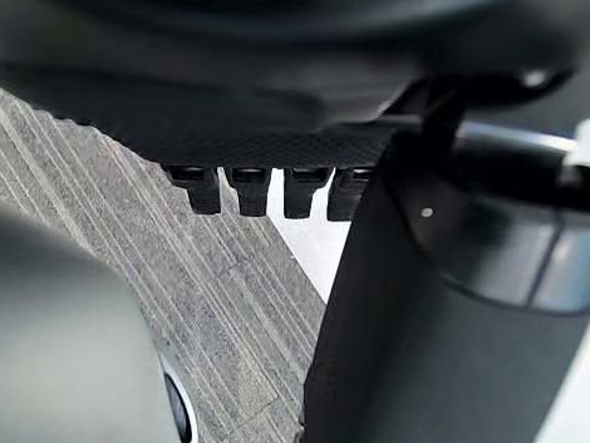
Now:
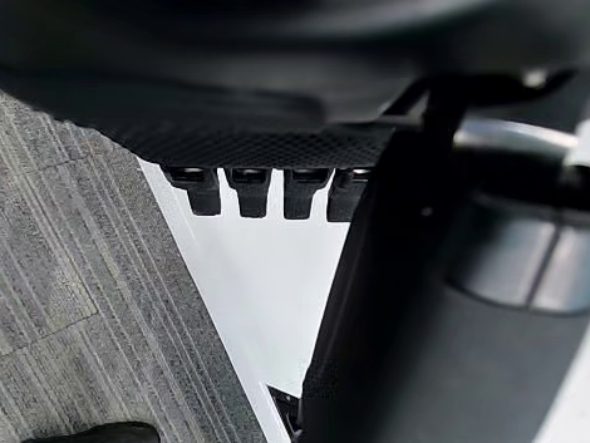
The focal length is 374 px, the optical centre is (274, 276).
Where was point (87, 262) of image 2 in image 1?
[263, 350]
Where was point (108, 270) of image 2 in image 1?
[281, 354]
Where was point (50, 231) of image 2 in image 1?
[231, 327]
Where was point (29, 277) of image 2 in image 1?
[220, 373]
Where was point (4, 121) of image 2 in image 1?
[185, 243]
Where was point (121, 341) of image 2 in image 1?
hidden
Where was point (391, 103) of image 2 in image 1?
on the gripper
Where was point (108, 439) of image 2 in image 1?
out of view
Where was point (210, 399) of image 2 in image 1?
out of view
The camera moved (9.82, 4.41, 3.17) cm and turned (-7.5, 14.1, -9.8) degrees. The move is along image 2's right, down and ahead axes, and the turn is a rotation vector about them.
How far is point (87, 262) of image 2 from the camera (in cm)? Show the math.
Same point in image 1: (263, 350)
Lens distortion: small
Corrected for the turn = (263, 350) rotated by (7.5, -14.1, 9.8) degrees = (161, 291)
Disparity in x = 161 − 87 = 74 px
Pixels from centre = 161 − 274 = -113 px
Depth = (focal length × move right − pixels from centre × move ahead) ÷ disparity = (374 × 9.82 − (-113) × 3.17) ÷ 74 = (3672.68 − (-358.21)) ÷ 74 = 4030.89 ÷ 74 = 54.5 cm
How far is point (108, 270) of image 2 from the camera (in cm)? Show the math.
Same point in image 1: (281, 354)
Lens distortion: small
Corrected for the turn = (281, 354) rotated by (7.5, -14.1, 9.8) degrees = (179, 298)
Disparity in x = 179 − 108 = 71 px
Pixels from centre = 179 − 274 = -95 px
Depth = (focal length × move right − pixels from centre × move ahead) ÷ disparity = (374 × 9.82 − (-95) × 3.17) ÷ 71 = (3672.68 − (-301.15)) ÷ 71 = 3973.83 ÷ 71 = 56.0 cm
